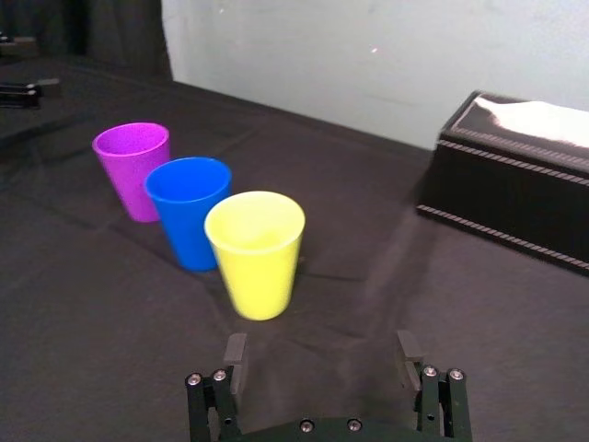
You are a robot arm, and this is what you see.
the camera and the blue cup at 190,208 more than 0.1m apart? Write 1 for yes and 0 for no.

1

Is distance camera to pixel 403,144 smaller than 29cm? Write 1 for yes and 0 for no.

0

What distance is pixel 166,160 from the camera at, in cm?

roughly 33.7cm

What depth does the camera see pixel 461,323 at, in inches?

roughly 11.0in

